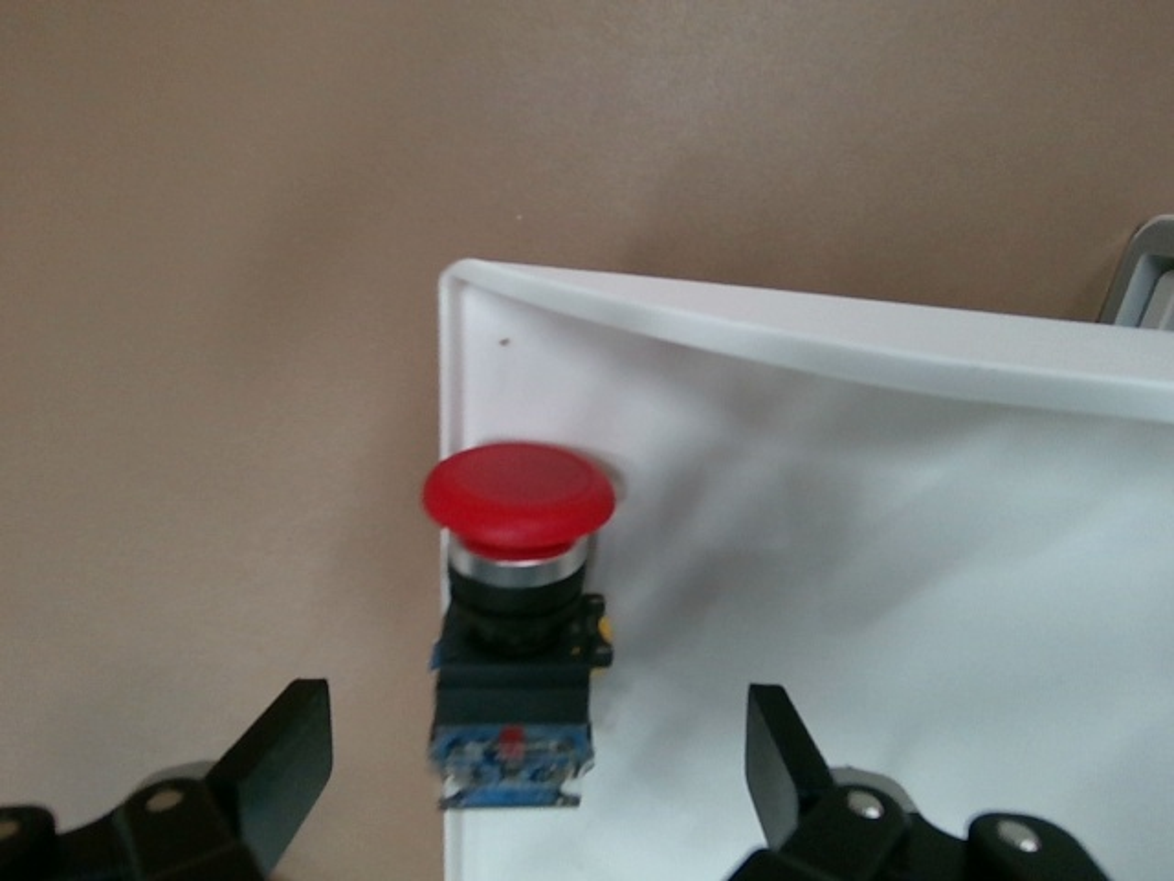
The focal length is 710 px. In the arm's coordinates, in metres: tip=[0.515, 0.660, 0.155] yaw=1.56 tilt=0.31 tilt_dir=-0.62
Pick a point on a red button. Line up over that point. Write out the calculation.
Red button: pixel (516, 500)
Going straight down, the gripper lands at: (556, 666)
Error right in the picture ≈ -0.008 m
Error up in the picture ≈ 0.043 m
Picture right, in the arm's axes = (cos(yaw), sin(yaw)) = (cos(1.56), sin(1.56)) = (0.011, 1.000)
Picture up, in the arm's axes = (-sin(yaw), cos(yaw)) = (-1.000, 0.011)
Move = error right × picture right + error up × picture up = -0.008 × (0.011, 1.000) + 0.043 × (-1.000, 0.011) = (-0.043, -0.008) m
New position = tip + move = (0.515, 0.660) + (-0.043, -0.008) = (0.472, 0.652) m
Distance to move = √((-0.043)² + (-0.008)²) = 0.044 m
Lined up already (within 0.02 m)? 0.044 ≥ 0.02, so no
